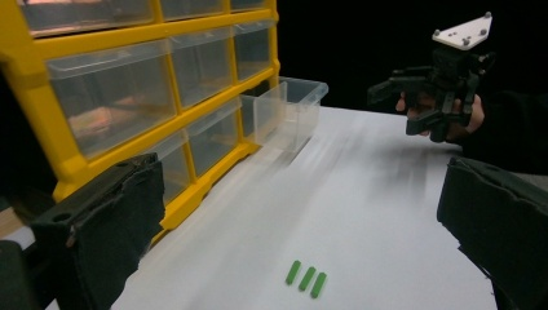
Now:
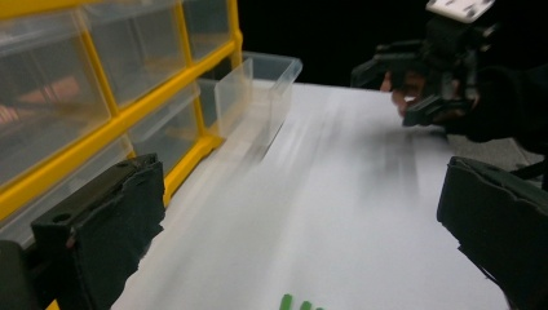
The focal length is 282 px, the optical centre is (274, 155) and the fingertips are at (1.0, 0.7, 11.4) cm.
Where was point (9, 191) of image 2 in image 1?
[98, 160]
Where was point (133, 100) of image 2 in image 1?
[193, 104]
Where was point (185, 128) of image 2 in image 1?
[227, 135]
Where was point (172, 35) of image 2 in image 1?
[224, 60]
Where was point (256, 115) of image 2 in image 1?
[288, 130]
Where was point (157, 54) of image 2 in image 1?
[210, 76]
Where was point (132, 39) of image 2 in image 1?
[194, 63]
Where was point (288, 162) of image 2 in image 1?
[312, 167]
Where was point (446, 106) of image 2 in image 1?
[446, 119]
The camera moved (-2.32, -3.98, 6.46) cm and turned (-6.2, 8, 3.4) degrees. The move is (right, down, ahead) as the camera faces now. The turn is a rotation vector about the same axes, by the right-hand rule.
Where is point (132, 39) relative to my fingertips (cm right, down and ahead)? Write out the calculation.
Match in image 1: (194, 63)
Lens distortion: small, but the shift is too small to rely on once the turn is undone
Depth ~ 24.0 cm
Right of the camera ~ -12.2 cm
Down from the camera ~ -10.0 cm
From the fingertips = (right, down, depth) - fingertips = (-12.2, -10.0, 24.0) - (1.0, 0.7, 11.4) = (-13.2, -10.7, 12.6) cm
Between the fingers? no
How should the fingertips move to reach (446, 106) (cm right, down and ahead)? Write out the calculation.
Match in image 1: (446, 119)
Lens distortion: small
Without the rotation = (446, 119) rotated by (6.2, -8, -3.4) degrees = (396, 82)
Parallax in x = 396 - 446 = -50 px
Pixels from centre = 396 - 274 = 122 px
Depth = (focal length * move right - pixels from centre * move ahead) / parallax = (282 * (-2.32) - 122 * 6.46) / (-50) = (-654.24 - 788.12) / (-50) = -1442.36 / (-50) = 28.8 cm
Right of the camera ~ 17.8 cm
Down from the camera ~ -5.0 cm
From the fingertips = (right, down, depth) - fingertips = (17.8, -5.0, 28.8) - (1.0, 0.7, 11.4) = (16.8, -5.7, 17.4) cm
Between the fingers? no
